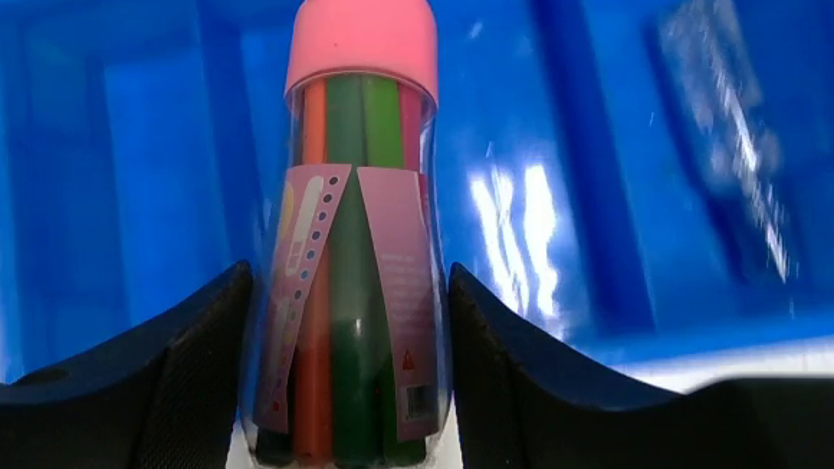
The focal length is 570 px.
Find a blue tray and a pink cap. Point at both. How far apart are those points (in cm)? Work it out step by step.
Blue tray: pixel (130, 68), depth: about 31.4 cm
Pink cap: pixel (368, 25), depth: about 14.4 cm
Gap in the image plane: about 14.0 cm
Depth gap = 31.4 - 14.4 = 17.0 cm
Distance = sqrt(gap in the image plane^2 + depth gap^2) = sqrt(14.0^2 + 17.0^2) = 22.0 cm
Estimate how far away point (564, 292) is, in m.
0.271
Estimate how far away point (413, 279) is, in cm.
12.6
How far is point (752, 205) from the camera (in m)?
0.247
